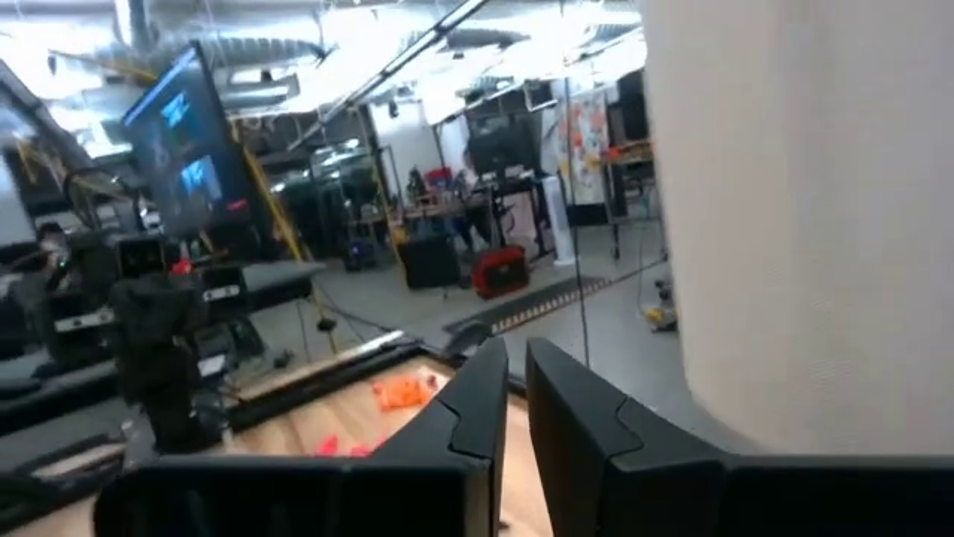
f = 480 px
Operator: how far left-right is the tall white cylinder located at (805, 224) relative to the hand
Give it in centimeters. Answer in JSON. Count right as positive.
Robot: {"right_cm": 7.8}
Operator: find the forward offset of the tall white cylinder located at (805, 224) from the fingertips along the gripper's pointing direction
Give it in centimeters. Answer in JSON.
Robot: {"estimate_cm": 3.0}
